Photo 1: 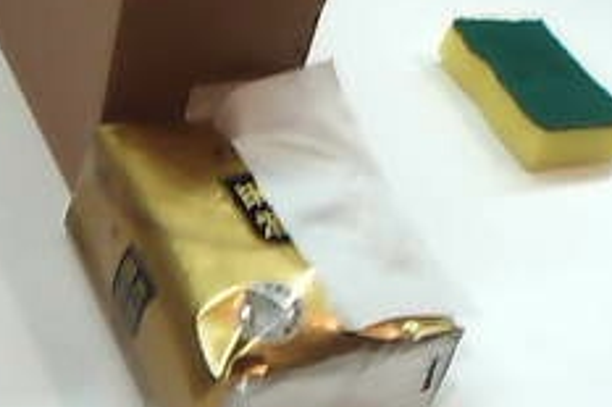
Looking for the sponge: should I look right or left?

right

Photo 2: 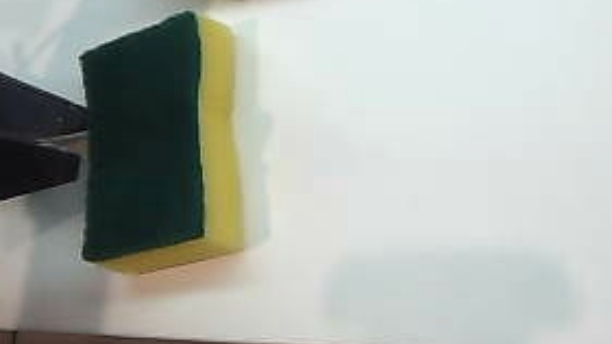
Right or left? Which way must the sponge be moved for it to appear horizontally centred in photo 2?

right

